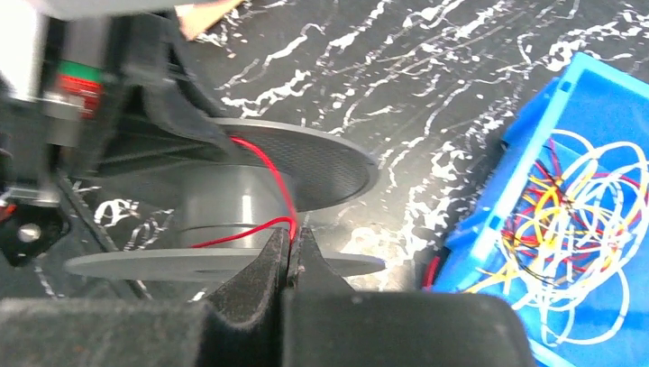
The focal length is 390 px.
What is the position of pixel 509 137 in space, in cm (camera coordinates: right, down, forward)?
(19.5, -4.8, 41.8)

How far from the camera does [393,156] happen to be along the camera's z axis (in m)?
0.428

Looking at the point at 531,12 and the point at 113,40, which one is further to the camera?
the point at 531,12

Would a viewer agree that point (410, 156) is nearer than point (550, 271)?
No

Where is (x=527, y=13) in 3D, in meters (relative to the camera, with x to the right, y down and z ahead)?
(0.245, -0.205, 0.479)

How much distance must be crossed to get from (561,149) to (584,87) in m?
0.088

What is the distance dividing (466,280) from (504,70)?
0.273m

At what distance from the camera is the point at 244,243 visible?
226mm

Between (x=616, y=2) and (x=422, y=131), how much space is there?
299mm

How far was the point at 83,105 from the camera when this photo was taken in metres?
0.099

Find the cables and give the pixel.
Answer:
[579, 214]

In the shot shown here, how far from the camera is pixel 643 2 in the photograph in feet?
1.591

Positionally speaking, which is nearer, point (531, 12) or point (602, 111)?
point (602, 111)

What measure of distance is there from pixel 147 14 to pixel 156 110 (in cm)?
2.8

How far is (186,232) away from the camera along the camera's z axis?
0.240 metres

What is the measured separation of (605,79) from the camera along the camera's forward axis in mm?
332

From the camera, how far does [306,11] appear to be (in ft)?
1.569

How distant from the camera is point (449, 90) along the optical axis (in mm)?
450
